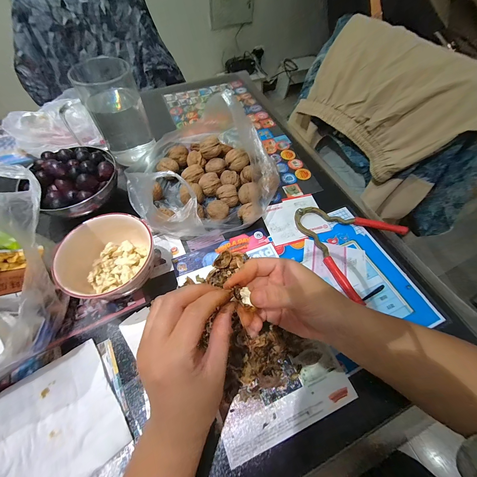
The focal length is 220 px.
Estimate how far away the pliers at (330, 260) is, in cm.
35.7
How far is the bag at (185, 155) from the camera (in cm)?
37.2
